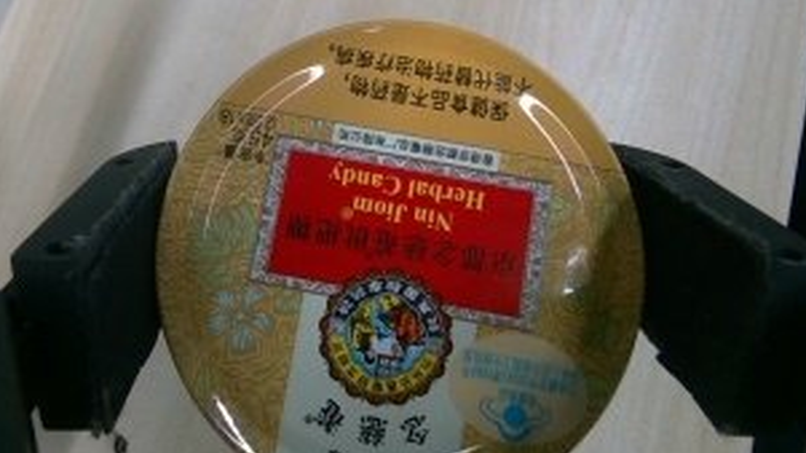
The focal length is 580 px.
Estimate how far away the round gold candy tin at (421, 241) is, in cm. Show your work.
True span ≈ 6.7 cm
Edges: (158, 244), (638, 239)
Apparent span = √((638 − 158)² + (244 − 239)²) = 480 px
Depth = focal length × true span ÷ apparent span = 580 × 6.7 ÷ 480 = 8.1 cm
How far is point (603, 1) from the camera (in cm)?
17.4
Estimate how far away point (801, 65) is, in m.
0.172
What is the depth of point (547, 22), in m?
0.172
